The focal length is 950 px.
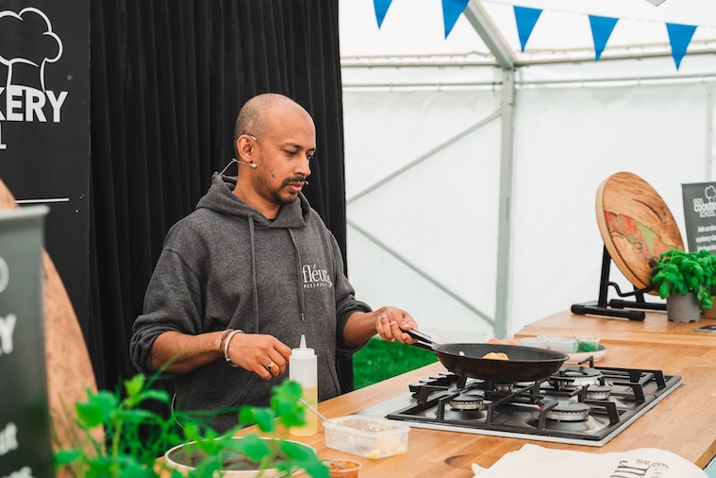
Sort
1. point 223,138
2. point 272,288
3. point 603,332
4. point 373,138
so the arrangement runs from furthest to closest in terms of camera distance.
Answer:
point 373,138
point 223,138
point 603,332
point 272,288

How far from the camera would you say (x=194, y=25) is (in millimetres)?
4367

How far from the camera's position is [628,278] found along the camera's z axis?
4019 mm

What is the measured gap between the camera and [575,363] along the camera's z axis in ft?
9.30

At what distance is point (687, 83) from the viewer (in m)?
6.53

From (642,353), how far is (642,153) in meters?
3.87

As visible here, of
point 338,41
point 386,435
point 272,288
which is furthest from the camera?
point 338,41

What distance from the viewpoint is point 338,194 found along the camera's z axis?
529cm

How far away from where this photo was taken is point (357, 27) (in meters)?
7.11

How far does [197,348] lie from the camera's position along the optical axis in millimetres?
2310

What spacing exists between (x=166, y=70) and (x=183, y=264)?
1.82 m

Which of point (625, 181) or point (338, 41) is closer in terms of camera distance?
point (625, 181)

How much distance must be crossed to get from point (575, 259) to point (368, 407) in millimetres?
5066

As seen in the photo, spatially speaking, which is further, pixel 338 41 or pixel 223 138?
pixel 338 41

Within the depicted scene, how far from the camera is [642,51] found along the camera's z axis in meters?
6.65

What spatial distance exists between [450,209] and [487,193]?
1.11ft

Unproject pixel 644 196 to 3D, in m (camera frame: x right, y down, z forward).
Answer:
(1.31, -0.20, 4.40)

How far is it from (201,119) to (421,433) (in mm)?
2696

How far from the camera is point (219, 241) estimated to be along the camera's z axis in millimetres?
2621

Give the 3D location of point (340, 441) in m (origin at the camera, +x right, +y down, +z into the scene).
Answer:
(-0.03, 0.39, 1.85)

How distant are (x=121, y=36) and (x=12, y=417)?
11.3ft

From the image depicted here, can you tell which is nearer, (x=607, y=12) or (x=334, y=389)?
(x=334, y=389)

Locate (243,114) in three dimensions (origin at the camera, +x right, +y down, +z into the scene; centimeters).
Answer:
(-33, -36, 277)
